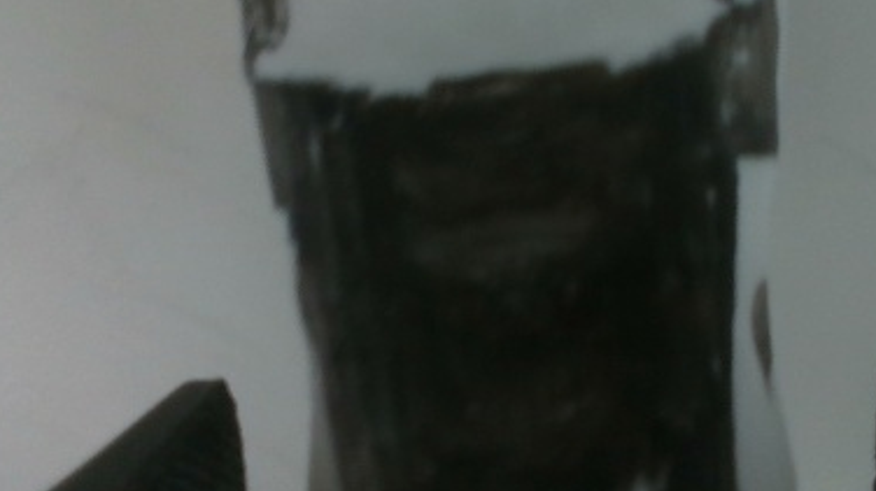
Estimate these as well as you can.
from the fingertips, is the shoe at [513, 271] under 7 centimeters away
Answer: Yes.
